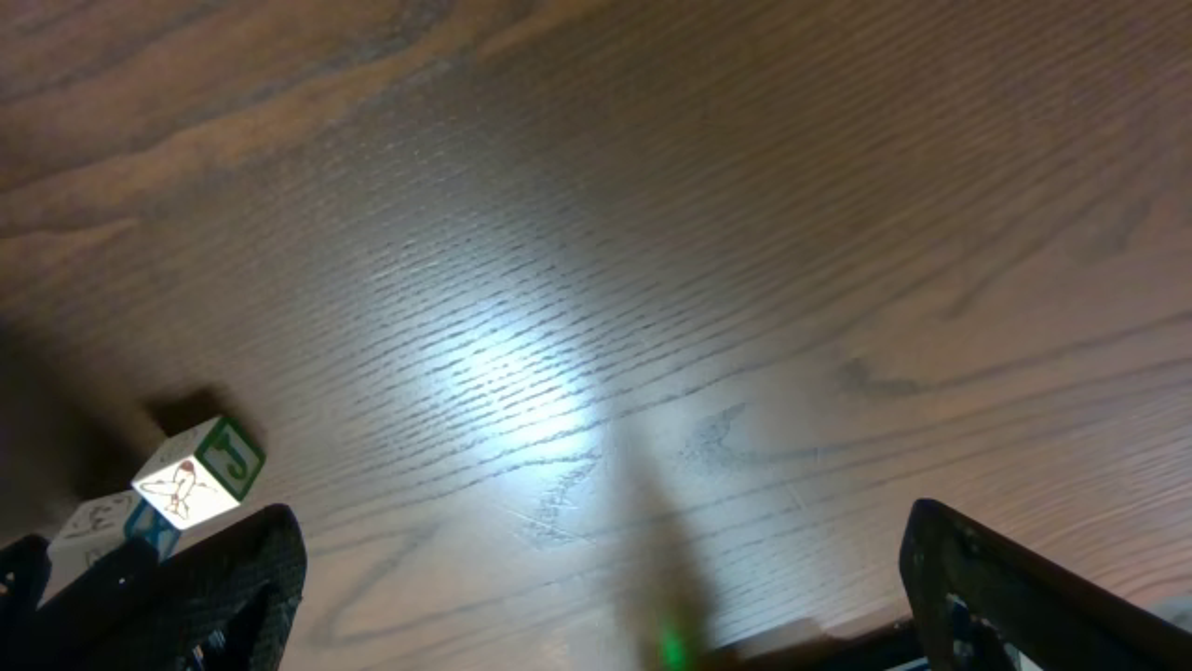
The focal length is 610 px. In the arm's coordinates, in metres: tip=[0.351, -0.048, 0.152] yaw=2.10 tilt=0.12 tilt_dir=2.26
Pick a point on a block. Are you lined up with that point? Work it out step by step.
Block: pixel (196, 478)
Spot straight below the gripper: (545, 258)
Offset right in the image ≈ -0.143 m
Offset up in the image ≈ -0.081 m
Image right, in the arm's axes = (cos(yaw), sin(yaw)) = (cos(2.10), sin(2.10)) = (-0.505, 0.863)
Image up, in the arm's axes = (-sin(yaw), cos(yaw)) = (-0.863, -0.505)
Move = offset right × image right + offset up × image up = -0.143 × (-0.505, 0.863) + (-0.081) × (-0.863, -0.505) = (0.142, -0.083) m
Goal = tip + move = (0.351, -0.048) + (0.142, -0.083) = (0.493, -0.131) m
Distance to move = √(0.142² + (-0.083)²) = 0.164 m
Lined up (within 0.02 m)? 0.164 ≥ 0.02, so no
